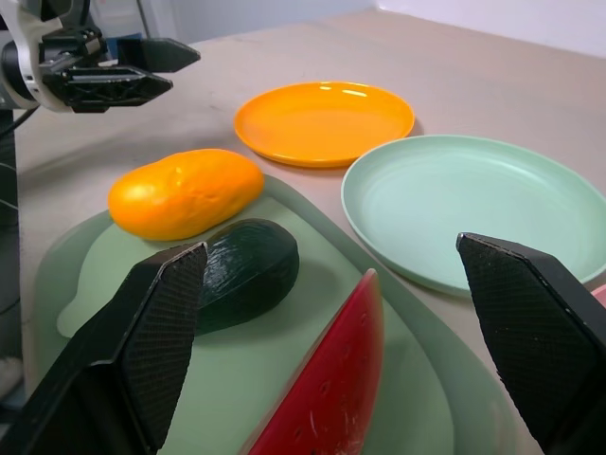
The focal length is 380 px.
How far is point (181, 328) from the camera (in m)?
0.08
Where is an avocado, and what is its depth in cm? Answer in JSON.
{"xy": [251, 272], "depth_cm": 20.1}
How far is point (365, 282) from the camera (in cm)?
15.4
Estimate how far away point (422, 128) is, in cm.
40.5
